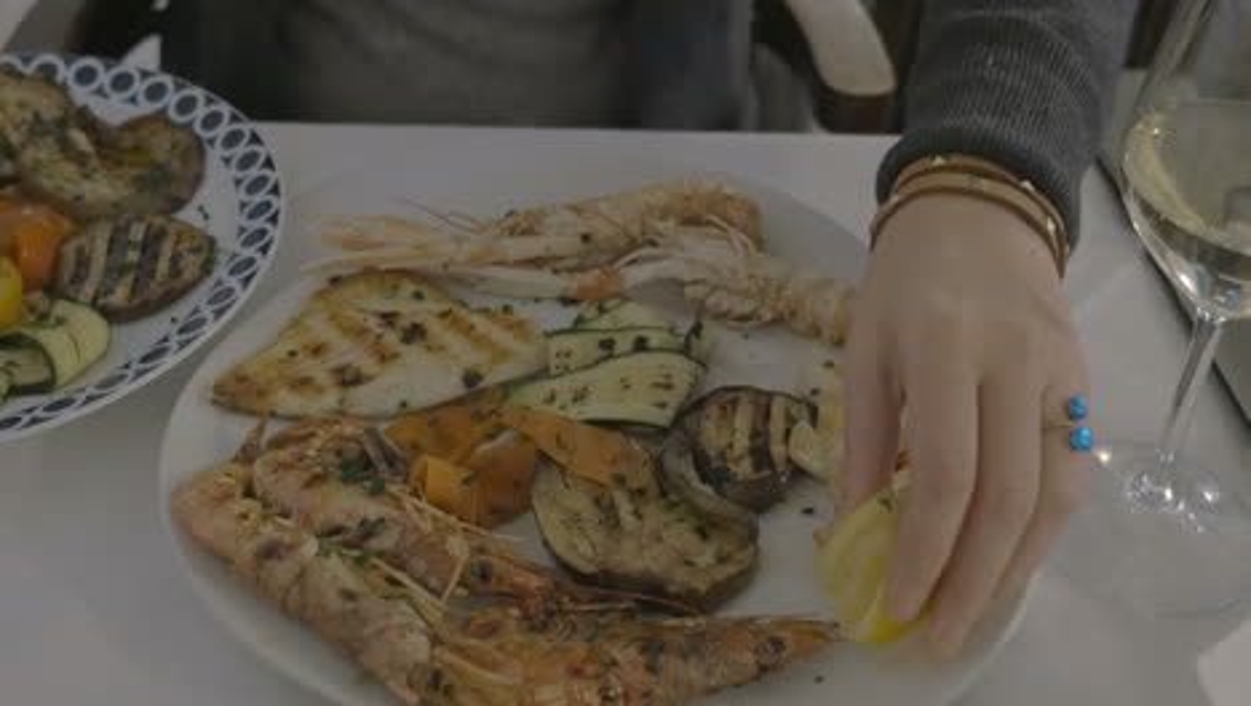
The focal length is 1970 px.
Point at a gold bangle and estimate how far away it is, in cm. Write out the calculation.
Location: (985, 193)
Edges: (896, 191), (1059, 223)
Span in pixels = √((1059 − 896)² + (223 − 191)²) = 166 px
Actual span ≈ 5.8 cm
Depth = focal length × actual span / span in pixels = 1970 × 5.8 / 166 = 68.8 cm
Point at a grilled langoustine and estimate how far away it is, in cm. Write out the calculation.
Location: (613, 255)
Edges: (330, 228), (848, 287)
Span in pixels = √((848 − 330)² + (287 − 228)²) = 521 px
Actual span ≈ 21.8 cm
Depth = focal length × actual span / span in pixels = 1970 × 21.8 / 521 = 82.4 cm
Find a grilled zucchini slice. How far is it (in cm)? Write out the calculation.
Location: (616, 389)
Edges: (509, 399), (699, 381)
Span in pixels = √((699 − 509)² + (399 − 381)²) = 191 px
Actual span ≈ 7.3 cm
Depth = focal length × actual span / span in pixels = 1970 × 7.3 / 191 = 75.3 cm
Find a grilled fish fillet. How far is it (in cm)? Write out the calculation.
Location: (380, 351)
Edges: (215, 383), (541, 330)
Span in pixels = √((541 − 215)² + (383 − 330)²) = 330 px
Actual span ≈ 13.0 cm
Depth = focal length × actual span / span in pixels = 1970 × 13.0 / 330 = 77.6 cm
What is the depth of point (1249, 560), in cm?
72.9
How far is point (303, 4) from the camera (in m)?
1.012
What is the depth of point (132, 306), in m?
0.790
